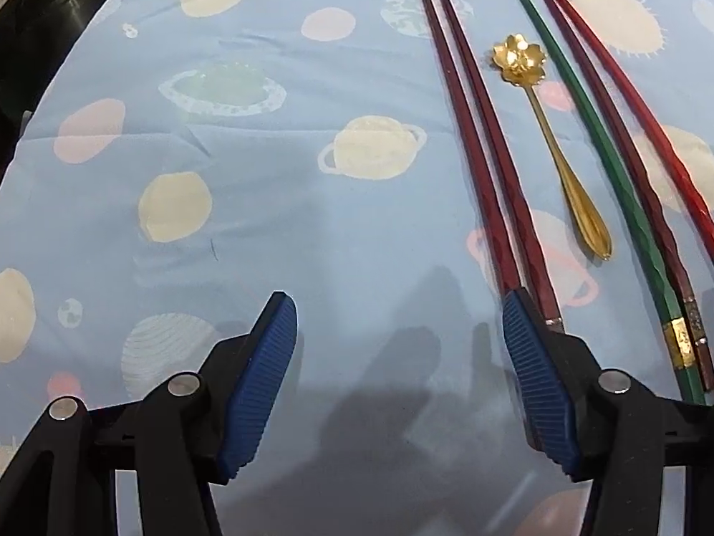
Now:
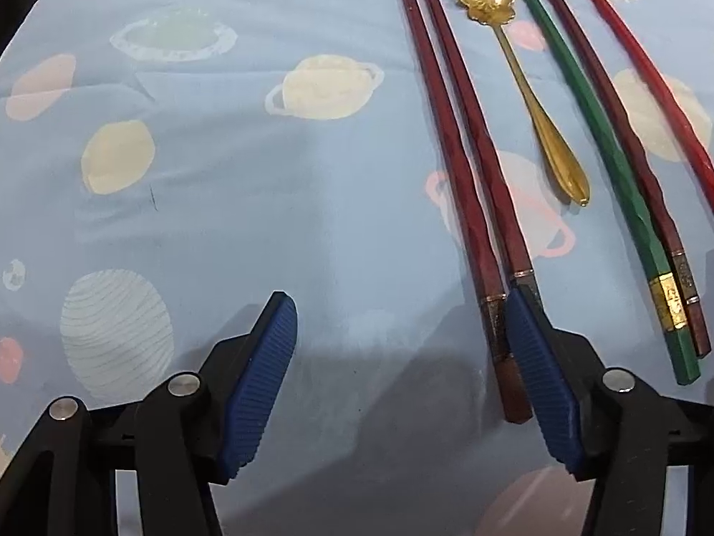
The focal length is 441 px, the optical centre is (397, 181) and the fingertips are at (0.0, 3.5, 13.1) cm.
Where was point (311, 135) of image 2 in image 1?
[362, 194]
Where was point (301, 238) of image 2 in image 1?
[355, 289]
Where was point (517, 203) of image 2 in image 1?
[547, 258]
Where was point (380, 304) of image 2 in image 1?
[424, 348]
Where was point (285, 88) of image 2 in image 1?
[336, 148]
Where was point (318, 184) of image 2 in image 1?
[370, 241]
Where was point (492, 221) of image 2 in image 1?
[525, 275]
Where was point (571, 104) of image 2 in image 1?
[596, 163]
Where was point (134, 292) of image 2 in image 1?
[197, 335]
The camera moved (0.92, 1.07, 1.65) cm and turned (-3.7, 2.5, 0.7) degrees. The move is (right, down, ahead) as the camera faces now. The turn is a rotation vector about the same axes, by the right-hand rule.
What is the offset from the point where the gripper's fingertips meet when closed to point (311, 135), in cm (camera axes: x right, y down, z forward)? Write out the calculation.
In image 1: (362, 194)
Lens distortion: small
With the camera's turn undone = (362, 194) rotated by (3.7, -2.5, -0.7) degrees = (343, 166)
Parallax in x = 343 - 311 = 32 px
Pixels from centre = 343 - 397 = -54 px
Depth = (focal length × move right - pixels from centre × move ahead) / parallax = (441 × 0.92 - (-54) × 1.65) / 32 = (405.72 - (-89.1)) / 32 = 494.82 / 32 = 15.5 cm
Right of the camera = (x - centre x) × depth / focal length = (311 - 397) × 15.5 / 441 = -3.0 cm
Down from the camera = (y - centre y) × depth / focal length = (135 - 181) × 15.5 / 441 = -1.6 cm
From the fingertips = (right, down, depth) - fingertips = (-3.0, -1.6, 15.5) - (0.0, 3.5, 13.1) = (-3.0, -5.1, 2.4) cm
Between the fingers? no
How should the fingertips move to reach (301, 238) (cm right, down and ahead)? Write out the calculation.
In image 1: (355, 289)
Lens distortion: small
With the camera's turn undone = (355, 289) rotated by (3.7, -2.5, -0.7) degrees = (337, 260)
Parallax in x = 337 - 301 = 36 px
Pixels from centre = 337 - 397 = -60 px
Depth = (focal length × move right - pixels from centre × move ahead) / parallax = (441 × 0.92 - (-60) × 1.65) / 36 = (405.72 - (-99)) / 36 = 504.72 / 36 = 14.0 cm
Right of the camera = (x - centre x) × depth / focal length = (301 - 397) × 14.0 / 441 = -3.0 cm
Down from the camera = (y - centre y) × depth / focal length = (238 - 181) × 14.0 / 441 = 1.8 cm
From the fingertips = (right, down, depth) - fingertips = (-3.0, 1.8, 14.0) - (0.0, 3.5, 13.1) = (-3.0, -1.7, 0.9) cm
Between the fingers? maybe
